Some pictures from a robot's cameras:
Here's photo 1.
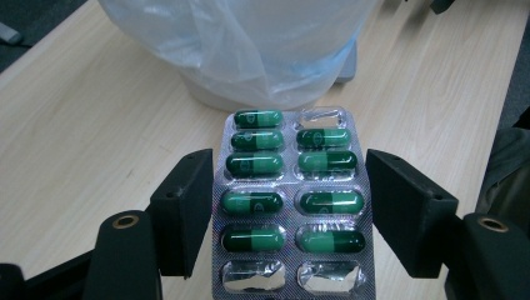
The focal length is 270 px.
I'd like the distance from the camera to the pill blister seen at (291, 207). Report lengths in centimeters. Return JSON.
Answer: {"estimate_cm": 8}
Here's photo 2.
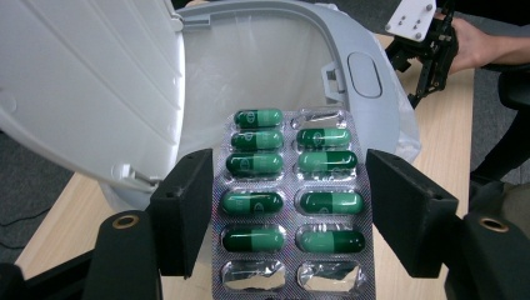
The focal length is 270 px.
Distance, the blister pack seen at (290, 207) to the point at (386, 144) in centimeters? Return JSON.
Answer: {"estimate_cm": 12}
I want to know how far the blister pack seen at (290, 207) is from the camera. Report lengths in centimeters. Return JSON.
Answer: {"estimate_cm": 8}
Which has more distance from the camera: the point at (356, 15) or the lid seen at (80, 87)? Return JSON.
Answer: {"estimate": "point at (356, 15)"}
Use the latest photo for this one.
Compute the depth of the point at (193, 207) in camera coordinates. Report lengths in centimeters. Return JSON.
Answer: {"estimate_cm": 7}
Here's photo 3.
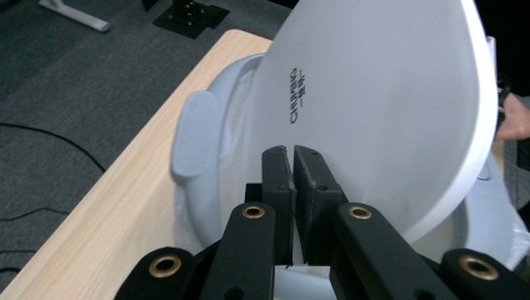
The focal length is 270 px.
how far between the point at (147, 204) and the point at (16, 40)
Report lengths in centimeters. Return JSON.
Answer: {"estimate_cm": 176}
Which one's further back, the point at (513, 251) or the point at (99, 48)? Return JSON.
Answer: {"estimate": "point at (99, 48)"}
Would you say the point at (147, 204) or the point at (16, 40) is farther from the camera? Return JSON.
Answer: {"estimate": "point at (16, 40)"}
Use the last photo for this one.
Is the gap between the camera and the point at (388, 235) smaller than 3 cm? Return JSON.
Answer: {"estimate": false}
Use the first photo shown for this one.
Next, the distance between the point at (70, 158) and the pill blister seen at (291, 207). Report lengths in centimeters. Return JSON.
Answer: {"estimate_cm": 33}
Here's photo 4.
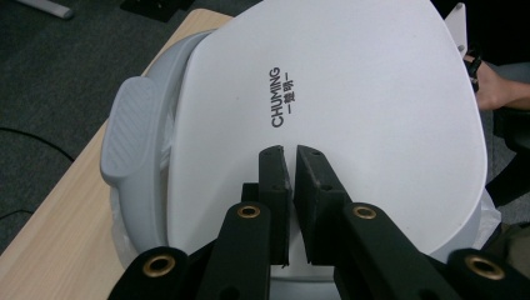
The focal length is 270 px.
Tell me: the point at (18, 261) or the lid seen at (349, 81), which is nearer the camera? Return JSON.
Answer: {"estimate": "lid seen at (349, 81)"}
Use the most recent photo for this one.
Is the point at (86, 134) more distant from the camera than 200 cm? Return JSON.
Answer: {"estimate": false}
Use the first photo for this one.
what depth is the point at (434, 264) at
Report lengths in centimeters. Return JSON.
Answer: {"estimate_cm": 7}
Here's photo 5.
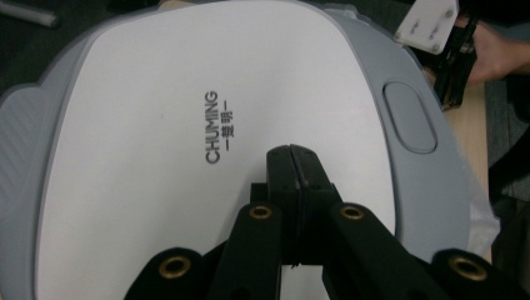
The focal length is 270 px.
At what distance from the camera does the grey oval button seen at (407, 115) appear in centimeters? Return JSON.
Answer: {"estimate_cm": 13}
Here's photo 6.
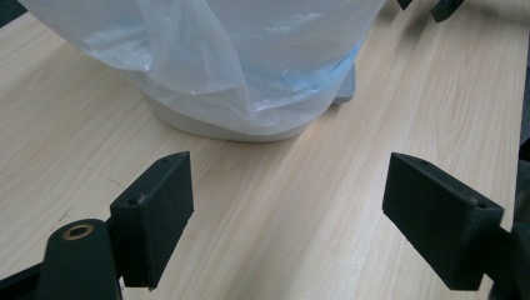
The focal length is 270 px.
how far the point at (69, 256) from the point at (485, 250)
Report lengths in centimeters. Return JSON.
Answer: {"estimate_cm": 10}
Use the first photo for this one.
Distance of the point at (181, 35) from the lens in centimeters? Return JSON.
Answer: {"estimate_cm": 19}
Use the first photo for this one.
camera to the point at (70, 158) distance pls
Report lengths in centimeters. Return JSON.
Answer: {"estimate_cm": 32}
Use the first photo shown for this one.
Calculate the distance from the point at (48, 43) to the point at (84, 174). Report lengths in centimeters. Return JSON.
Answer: {"estimate_cm": 23}
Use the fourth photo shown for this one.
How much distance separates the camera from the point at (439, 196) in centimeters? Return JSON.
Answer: {"estimate_cm": 9}
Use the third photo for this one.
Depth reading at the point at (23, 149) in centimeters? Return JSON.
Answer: {"estimate_cm": 117}
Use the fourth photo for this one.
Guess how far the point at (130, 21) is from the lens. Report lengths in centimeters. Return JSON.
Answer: {"estimate_cm": 148}
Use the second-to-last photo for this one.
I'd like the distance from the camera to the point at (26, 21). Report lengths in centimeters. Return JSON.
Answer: {"estimate_cm": 146}
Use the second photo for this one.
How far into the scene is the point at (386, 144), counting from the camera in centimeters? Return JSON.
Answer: {"estimate_cm": 17}
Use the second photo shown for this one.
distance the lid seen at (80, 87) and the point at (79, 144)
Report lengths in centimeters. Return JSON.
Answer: {"estimate_cm": 3}
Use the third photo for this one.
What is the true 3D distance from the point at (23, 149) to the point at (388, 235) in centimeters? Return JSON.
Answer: {"estimate_cm": 154}
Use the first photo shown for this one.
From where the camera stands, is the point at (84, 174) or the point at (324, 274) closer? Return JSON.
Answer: {"estimate": "point at (324, 274)"}
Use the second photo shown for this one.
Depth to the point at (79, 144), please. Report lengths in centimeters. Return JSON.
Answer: {"estimate_cm": 11}
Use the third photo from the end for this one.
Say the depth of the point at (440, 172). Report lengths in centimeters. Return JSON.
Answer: {"estimate_cm": 10}
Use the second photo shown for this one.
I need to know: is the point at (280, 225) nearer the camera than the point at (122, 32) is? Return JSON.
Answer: {"estimate": true}
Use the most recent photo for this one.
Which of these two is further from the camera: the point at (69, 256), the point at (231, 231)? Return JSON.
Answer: {"estimate": "point at (231, 231)"}
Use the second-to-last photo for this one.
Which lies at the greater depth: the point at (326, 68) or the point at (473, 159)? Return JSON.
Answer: {"estimate": "point at (473, 159)"}
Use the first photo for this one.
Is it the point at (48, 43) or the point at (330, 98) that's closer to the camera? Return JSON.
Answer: {"estimate": "point at (330, 98)"}
